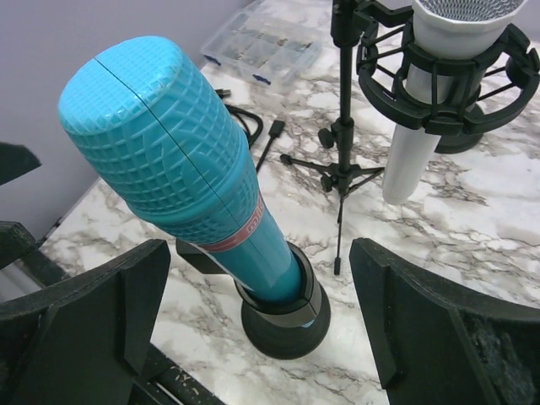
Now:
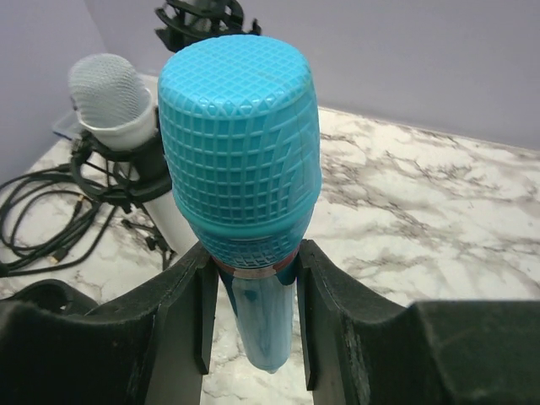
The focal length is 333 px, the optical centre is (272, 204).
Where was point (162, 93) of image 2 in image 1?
moved
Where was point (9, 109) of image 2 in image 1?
[164, 28]
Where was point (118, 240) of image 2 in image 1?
[277, 176]
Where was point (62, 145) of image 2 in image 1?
[207, 70]
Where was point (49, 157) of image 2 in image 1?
hidden
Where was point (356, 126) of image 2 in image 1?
out of view
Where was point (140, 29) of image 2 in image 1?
out of view
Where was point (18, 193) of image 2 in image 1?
hidden
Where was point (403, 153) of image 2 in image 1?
out of view
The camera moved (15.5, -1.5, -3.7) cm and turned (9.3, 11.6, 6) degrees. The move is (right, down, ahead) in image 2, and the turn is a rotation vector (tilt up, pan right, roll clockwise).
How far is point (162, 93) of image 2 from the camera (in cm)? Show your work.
In image 1: it moved, so can't triangulate
Estimated depth ~ 7.2 cm
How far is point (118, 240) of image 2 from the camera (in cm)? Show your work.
In image 1: (277, 176)
Lens distortion: small
Without the rotation = (277, 176) rotated by (-9.3, -11.6, -6) degrees = (209, 233)
Parallax in x = 209 - 118 = 91 px
Pixels from centre = 209 - 272 = -63 px
Depth = (focal length * move right - pixels from centre * move ahead) / parallax = (333 * 15.5 - (-63) * (-3.7)) / 91 = (5161.5 - 233.1) / 91 = 4928.4 / 91 = 54.2 cm
